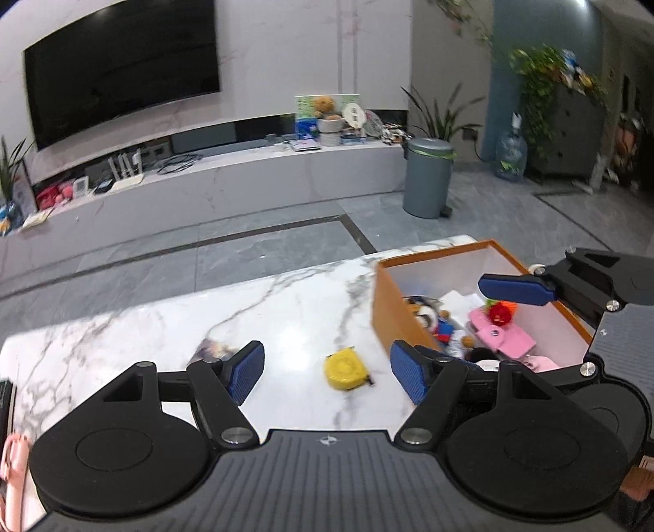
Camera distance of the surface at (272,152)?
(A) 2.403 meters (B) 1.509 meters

(B)

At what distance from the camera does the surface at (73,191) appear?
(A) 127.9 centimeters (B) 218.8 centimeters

(A)

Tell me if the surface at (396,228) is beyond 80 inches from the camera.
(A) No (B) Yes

(A)

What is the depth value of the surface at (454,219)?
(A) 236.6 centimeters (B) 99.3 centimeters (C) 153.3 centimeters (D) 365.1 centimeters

(C)

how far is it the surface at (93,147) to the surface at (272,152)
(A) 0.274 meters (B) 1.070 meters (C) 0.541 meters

(B)

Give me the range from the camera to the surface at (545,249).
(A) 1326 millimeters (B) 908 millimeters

(A)

